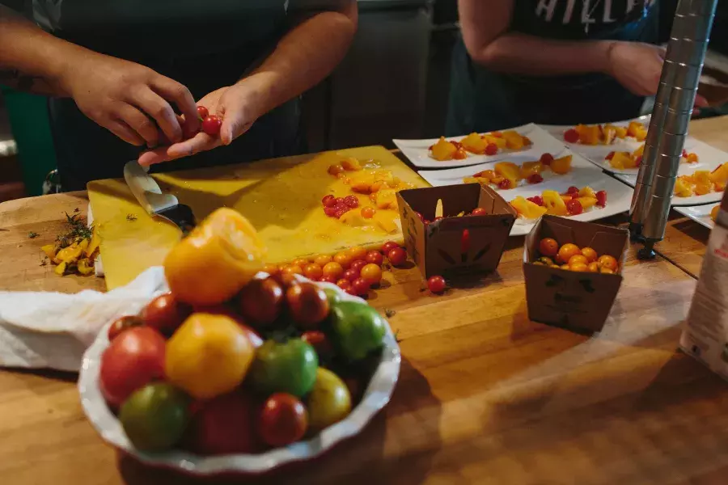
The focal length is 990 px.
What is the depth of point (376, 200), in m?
1.322
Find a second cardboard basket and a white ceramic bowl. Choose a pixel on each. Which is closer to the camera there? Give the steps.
Second cardboard basket: at (455, 230), depth ~ 108.4 cm
White ceramic bowl: at (239, 462), depth ~ 79.3 cm
Depths: 79.3 < 108.4
Closer: white ceramic bowl
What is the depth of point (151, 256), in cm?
116.3
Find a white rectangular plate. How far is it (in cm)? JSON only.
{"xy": [548, 183], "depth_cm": 141.9}
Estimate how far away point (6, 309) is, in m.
0.982
